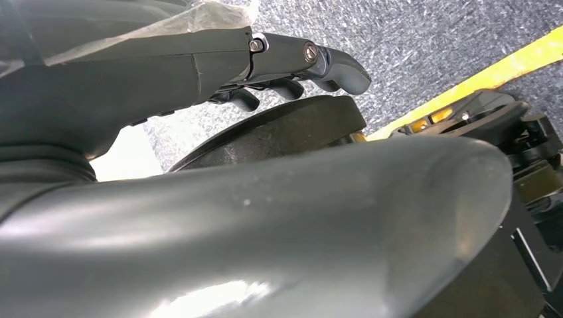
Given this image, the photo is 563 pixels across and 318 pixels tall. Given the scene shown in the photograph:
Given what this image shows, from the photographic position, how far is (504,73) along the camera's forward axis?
0.604 metres

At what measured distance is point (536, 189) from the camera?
17.1 cm

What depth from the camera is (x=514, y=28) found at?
582 millimetres

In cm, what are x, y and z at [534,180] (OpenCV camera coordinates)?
(15.2, 1.4, 17.1)

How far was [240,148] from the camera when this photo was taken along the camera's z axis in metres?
0.112

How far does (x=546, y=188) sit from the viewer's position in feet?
0.562

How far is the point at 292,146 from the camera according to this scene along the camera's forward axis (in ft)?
0.377

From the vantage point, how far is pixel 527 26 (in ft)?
1.865

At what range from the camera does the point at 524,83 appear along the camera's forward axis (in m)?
0.585

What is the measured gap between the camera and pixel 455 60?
66.2 cm
